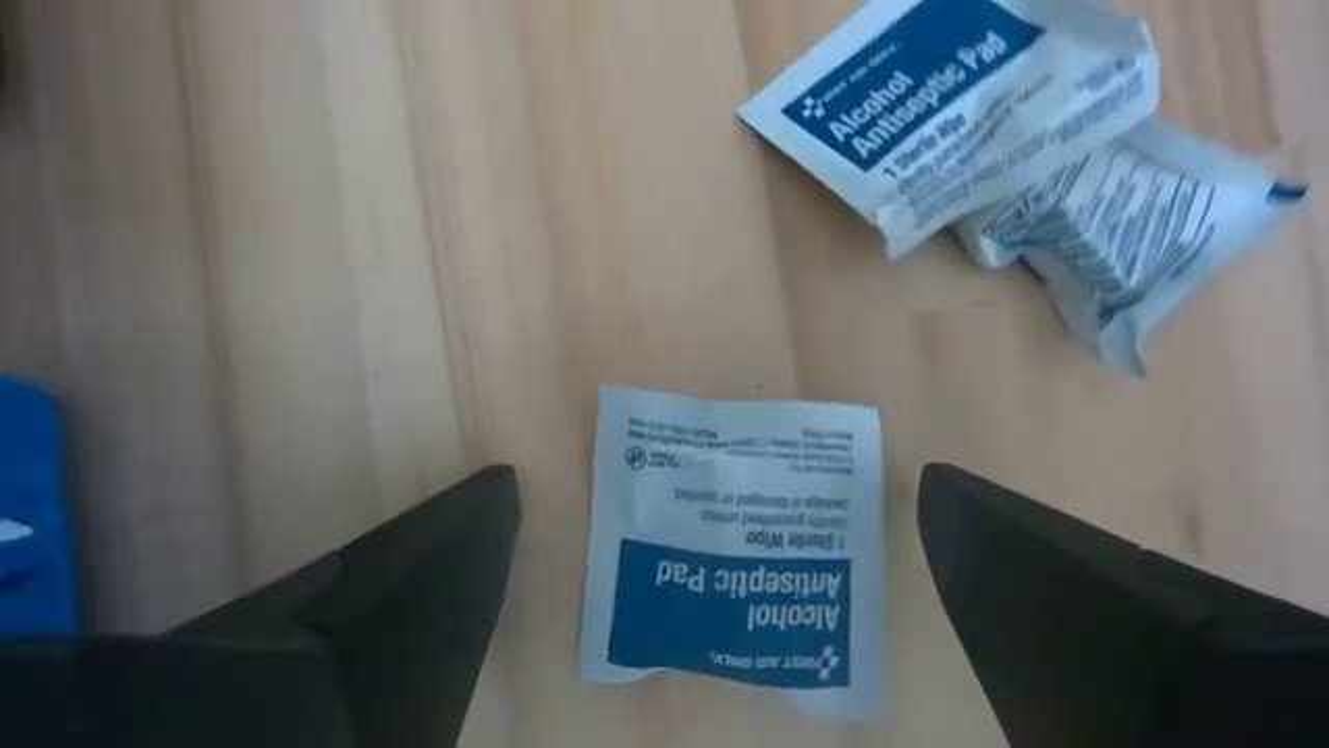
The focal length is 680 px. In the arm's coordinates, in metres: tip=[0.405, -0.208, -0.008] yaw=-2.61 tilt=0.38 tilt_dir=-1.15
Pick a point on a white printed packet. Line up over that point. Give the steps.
White printed packet: pixel (736, 557)
Spot straight below the gripper: (727, 491)
Error right in the picture ≈ 0.001 m
Error up in the picture ≈ -0.010 m
Picture right, in the arm's axes = (cos(yaw), sin(yaw)) = (cos(-2.61), sin(-2.61)) = (-0.862, -0.507)
Picture up, in the arm's axes = (-sin(yaw), cos(yaw)) = (0.507, -0.862)
Move = error right × picture right + error up × picture up = 0.001 × (-0.862, -0.507) + (-0.010) × (0.507, -0.862) = (-0.006, 0.008) m
Goal = tip + move = (0.405, -0.208) + (-0.006, 0.008) = (0.399, -0.200) m
Distance to move = √((-0.006)² + 0.008²) = 0.010 m
Already lined up (within 0.02 m)? 0.010 < 0.02, so yes
